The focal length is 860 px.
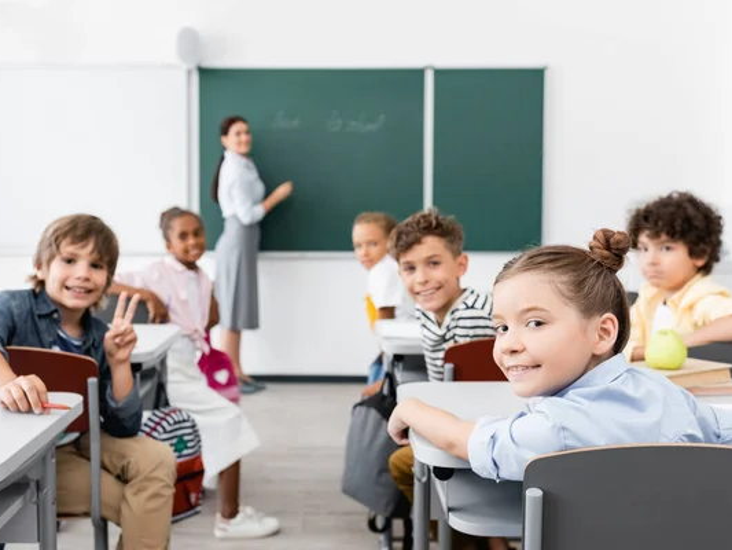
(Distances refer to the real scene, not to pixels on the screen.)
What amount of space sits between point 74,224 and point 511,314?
138 centimetres

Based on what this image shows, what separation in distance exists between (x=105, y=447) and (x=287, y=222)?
3.55 metres

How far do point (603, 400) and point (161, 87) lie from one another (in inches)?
188

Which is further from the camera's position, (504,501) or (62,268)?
(62,268)

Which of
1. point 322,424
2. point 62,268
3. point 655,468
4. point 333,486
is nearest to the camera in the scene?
point 655,468

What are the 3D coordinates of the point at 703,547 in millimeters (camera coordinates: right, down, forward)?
(434, 350, 1116)

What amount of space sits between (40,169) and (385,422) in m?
3.84

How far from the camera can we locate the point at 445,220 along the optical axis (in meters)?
2.65

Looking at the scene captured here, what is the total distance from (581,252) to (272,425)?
344 centimetres

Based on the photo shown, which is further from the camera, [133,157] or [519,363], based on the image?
[133,157]

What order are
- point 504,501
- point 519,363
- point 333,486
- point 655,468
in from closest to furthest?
1. point 655,468
2. point 519,363
3. point 504,501
4. point 333,486

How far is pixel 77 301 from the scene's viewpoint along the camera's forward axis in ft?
7.18

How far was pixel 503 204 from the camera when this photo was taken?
18.4 feet

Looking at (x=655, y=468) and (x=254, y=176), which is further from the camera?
(x=254, y=176)

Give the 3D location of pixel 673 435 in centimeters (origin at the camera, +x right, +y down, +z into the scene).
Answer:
(45, 23, 127)

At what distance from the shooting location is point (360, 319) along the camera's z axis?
18.7 ft

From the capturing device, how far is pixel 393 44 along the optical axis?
18.2 ft

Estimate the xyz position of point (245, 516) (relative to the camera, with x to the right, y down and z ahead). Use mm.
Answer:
(-421, 840, 2994)

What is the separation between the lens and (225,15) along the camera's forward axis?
18.0 feet

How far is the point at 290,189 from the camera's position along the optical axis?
5495 millimetres

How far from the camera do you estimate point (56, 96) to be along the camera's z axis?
17.9ft

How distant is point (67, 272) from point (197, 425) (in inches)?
37.1

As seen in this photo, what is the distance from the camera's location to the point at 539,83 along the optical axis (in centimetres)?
554
